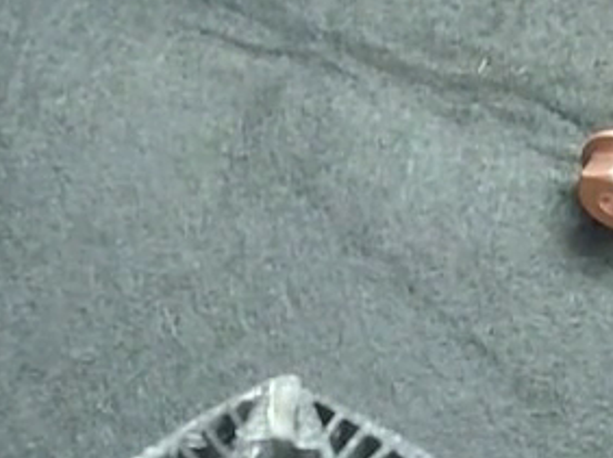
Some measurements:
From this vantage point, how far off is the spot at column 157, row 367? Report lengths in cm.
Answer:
The depth is 24.3 cm.
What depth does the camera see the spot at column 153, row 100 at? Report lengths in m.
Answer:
The spot at column 153, row 100 sits about 0.270 m away.
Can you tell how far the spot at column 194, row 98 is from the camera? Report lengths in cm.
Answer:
That's 26.9 cm.
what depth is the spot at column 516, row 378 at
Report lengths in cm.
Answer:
Maybe 24.2 cm.
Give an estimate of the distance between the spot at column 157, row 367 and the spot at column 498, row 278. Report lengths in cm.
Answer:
The distance is about 8.9 cm.
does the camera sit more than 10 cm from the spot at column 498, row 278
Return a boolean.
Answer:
true
